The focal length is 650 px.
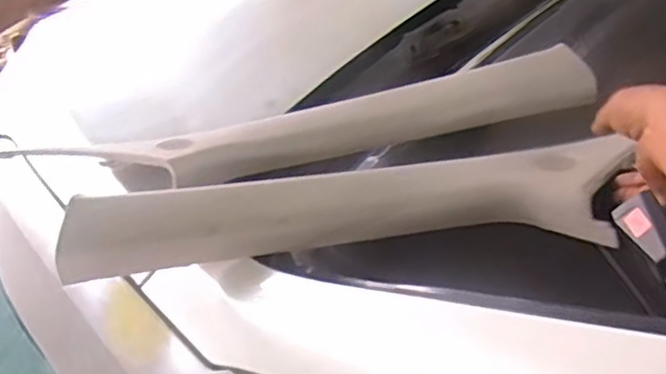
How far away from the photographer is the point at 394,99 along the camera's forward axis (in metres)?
0.78

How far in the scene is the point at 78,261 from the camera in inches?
23.36

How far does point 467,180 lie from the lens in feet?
2.12

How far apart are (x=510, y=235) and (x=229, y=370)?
29.8 centimetres

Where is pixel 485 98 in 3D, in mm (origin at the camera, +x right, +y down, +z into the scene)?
(182, -106, 772)

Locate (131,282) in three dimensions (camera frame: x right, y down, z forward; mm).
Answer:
(-226, 107, 725)

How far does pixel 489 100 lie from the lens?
0.77 metres

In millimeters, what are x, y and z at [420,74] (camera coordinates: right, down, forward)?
(140, -181, 1036)

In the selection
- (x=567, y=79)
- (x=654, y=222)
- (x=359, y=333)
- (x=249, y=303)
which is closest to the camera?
(x=654, y=222)

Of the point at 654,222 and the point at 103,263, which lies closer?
the point at 654,222

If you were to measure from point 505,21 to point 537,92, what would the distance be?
461 mm

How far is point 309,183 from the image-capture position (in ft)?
2.08

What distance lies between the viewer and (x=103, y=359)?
0.75 meters

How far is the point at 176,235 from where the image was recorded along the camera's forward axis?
613mm

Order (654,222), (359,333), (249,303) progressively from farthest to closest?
(249,303) > (359,333) > (654,222)

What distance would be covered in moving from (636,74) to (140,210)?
2.714 ft

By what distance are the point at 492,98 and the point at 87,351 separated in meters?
0.57

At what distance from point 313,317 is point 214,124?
711mm

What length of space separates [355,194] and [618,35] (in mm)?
636

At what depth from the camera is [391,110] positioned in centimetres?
77.8

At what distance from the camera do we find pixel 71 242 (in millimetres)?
592

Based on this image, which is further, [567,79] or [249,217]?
[567,79]

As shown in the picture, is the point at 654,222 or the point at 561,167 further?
the point at 561,167
